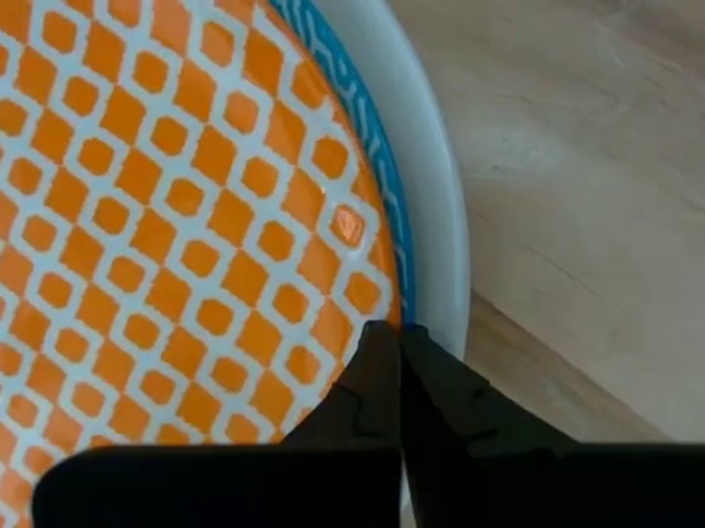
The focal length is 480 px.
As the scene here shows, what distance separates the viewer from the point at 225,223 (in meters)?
0.130

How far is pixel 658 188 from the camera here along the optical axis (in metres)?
0.117

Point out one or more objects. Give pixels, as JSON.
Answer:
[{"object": "blue band", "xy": [400, 233]}]

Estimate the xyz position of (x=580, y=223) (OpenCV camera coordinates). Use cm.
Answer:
(5.9, -1.1, 12.3)

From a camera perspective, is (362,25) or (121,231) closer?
(362,25)

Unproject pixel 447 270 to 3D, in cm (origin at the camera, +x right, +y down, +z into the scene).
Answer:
(2.3, 0.2, 11.5)

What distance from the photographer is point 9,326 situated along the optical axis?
14.8 centimetres

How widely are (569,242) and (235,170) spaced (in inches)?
3.56

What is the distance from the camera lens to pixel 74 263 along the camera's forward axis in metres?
0.141

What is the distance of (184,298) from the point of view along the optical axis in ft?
0.444

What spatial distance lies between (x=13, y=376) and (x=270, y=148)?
111 mm

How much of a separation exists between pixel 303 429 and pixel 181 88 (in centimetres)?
10.2

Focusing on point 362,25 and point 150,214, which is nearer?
point 362,25

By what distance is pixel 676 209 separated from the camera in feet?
0.382

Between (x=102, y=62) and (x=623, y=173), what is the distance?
0.461 ft

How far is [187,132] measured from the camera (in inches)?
5.06

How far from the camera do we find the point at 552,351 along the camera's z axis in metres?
0.129

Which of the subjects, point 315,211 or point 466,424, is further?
point 315,211
